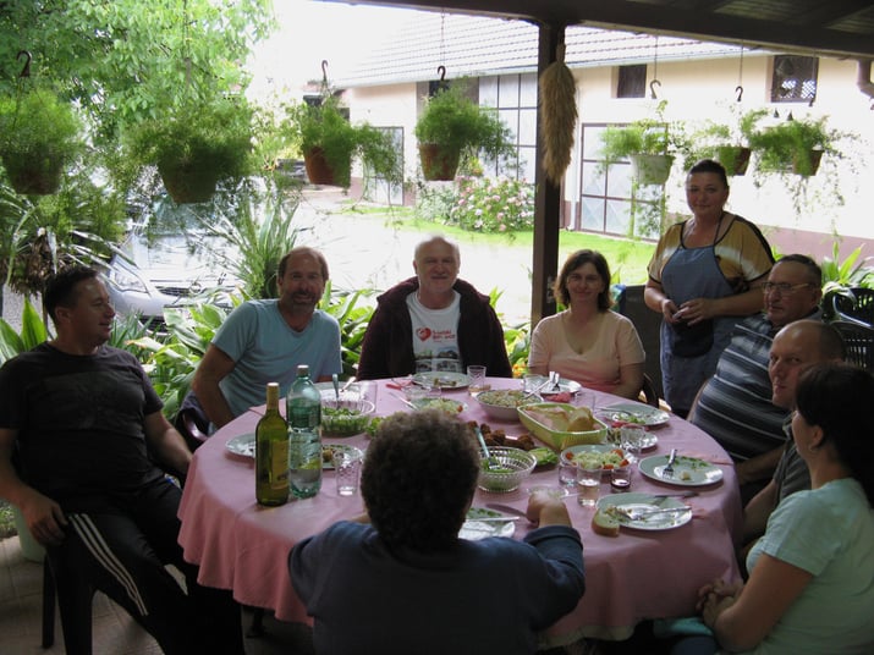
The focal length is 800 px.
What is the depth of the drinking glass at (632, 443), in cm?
226.0
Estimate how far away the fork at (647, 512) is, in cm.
188.5
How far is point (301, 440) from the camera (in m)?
2.047
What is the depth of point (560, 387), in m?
2.928
